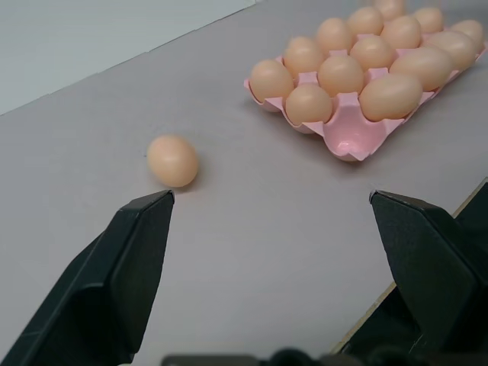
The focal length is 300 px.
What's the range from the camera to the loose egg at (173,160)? About 22.5cm
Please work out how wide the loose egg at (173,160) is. About 4.4cm
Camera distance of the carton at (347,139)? About 26.1cm
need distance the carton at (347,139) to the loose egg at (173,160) About 14.8cm
